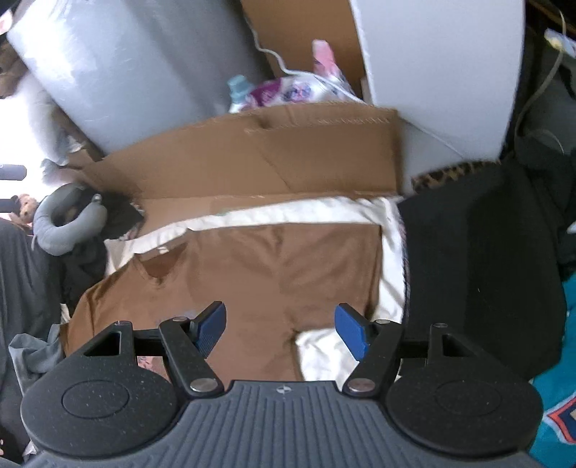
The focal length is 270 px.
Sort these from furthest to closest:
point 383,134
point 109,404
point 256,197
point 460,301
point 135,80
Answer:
point 256,197 → point 135,80 → point 383,134 → point 460,301 → point 109,404

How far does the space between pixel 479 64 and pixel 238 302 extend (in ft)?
1.841

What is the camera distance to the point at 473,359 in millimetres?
62

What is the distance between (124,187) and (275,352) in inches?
28.13

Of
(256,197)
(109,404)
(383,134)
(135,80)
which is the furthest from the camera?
(256,197)

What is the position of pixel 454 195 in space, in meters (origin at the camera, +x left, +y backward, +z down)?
(-0.249, -0.341, -0.074)

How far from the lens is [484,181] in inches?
12.67

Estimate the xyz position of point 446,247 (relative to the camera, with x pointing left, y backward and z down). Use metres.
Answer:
(-0.212, -0.314, 0.004)

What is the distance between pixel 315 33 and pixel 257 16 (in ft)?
0.451

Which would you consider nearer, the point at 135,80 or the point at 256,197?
the point at 135,80

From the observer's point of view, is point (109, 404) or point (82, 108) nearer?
point (109, 404)

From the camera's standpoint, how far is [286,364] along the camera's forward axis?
410 mm

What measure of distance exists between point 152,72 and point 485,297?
67.4 centimetres

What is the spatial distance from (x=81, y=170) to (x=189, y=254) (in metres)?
0.520

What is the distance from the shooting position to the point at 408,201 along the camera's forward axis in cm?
37.8

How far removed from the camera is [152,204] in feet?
2.524

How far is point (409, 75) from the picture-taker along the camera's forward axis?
0.282 metres

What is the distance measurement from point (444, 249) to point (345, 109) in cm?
24.0

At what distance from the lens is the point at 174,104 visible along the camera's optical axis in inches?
18.71

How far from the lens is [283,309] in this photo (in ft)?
1.498

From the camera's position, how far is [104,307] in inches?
22.89

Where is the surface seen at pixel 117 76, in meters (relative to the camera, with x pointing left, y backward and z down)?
(0.366, -0.399, -0.361)
